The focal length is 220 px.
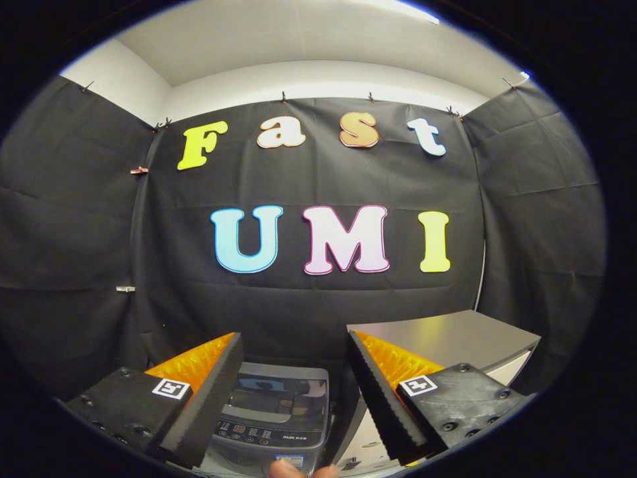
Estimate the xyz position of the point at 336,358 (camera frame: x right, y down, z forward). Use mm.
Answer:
(88, 576, 787)

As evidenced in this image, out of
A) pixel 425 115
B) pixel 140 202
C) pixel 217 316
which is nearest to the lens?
pixel 217 316

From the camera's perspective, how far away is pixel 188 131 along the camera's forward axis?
38.18 inches

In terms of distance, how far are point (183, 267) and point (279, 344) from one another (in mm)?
582

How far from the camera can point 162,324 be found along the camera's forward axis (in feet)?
2.642

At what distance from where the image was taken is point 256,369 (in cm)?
48.7

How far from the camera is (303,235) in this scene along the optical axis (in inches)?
34.16

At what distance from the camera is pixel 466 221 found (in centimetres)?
86.0

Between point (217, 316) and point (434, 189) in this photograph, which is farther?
point (434, 189)

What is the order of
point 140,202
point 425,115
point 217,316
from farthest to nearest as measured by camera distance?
point 425,115, point 140,202, point 217,316

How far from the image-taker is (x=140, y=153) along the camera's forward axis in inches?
34.48

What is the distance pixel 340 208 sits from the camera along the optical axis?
887 mm

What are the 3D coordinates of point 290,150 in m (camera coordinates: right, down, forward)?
(-0.122, -0.476, 0.932)

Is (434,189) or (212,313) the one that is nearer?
(212,313)

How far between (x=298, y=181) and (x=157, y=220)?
74.2cm

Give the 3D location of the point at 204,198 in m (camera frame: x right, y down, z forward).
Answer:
(-0.520, -0.220, 0.892)

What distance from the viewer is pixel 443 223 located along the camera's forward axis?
2.839 ft

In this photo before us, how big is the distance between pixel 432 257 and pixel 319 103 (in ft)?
3.501

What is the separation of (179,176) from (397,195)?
1.068 meters

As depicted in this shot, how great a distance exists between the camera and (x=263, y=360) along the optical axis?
0.783 meters

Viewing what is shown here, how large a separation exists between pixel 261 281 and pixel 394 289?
21.28 inches

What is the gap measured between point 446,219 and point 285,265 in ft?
2.456

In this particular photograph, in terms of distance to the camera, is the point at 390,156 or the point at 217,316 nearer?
the point at 217,316
